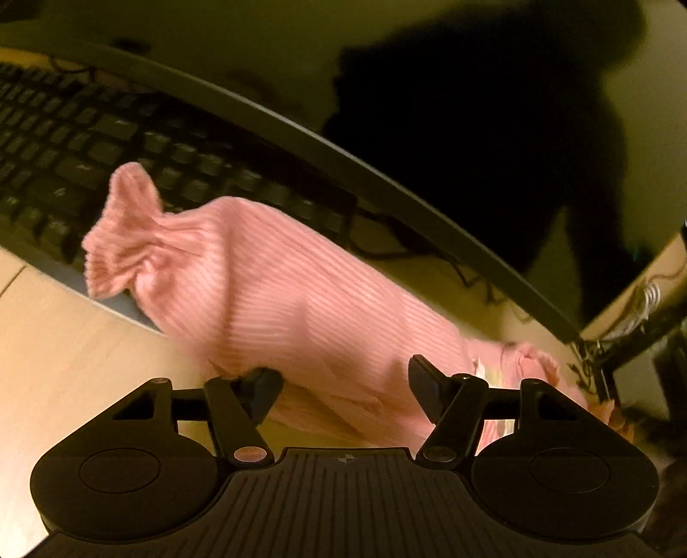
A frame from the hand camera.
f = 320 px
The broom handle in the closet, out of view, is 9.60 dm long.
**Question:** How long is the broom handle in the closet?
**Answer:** 9.60 dm

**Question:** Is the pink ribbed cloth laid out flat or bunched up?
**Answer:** The pink cloth is bunched up.

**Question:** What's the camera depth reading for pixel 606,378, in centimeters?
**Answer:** 42.9 centimetres

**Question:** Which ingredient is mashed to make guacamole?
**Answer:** Avocado

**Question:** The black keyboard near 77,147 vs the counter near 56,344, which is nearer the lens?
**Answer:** The counter

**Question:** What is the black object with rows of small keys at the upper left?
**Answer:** A computer keyboard

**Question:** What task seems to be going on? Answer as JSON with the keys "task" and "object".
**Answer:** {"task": "handling a piece of cloth", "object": "pink ribbed cloth"}

